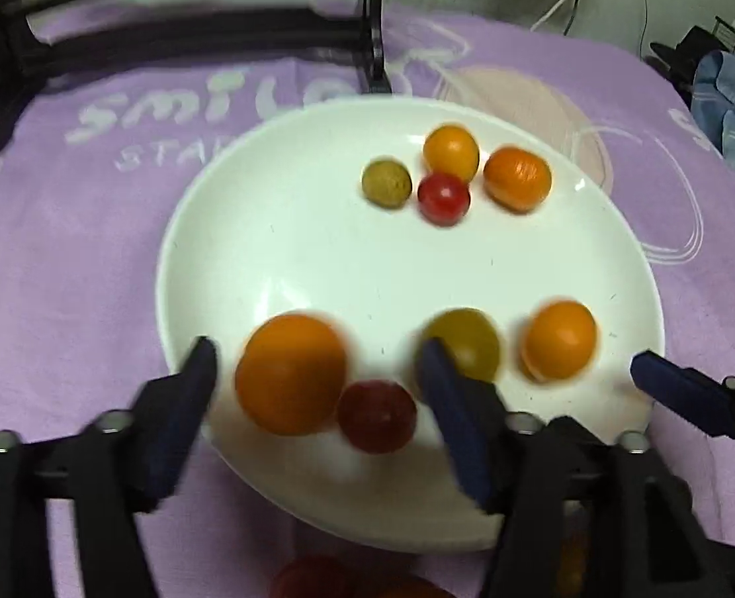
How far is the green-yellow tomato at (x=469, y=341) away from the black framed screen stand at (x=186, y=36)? Approximately 31.4 cm.
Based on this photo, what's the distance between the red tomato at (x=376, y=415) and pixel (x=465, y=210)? Approximately 13.2 cm.
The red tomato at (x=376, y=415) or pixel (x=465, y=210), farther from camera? Pixel (x=465, y=210).
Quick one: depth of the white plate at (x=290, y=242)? Approximately 21.0 cm.
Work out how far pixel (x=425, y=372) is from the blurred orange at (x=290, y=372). Approximately 4.4 cm.
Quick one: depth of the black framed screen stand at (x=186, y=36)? Approximately 26.0 cm.
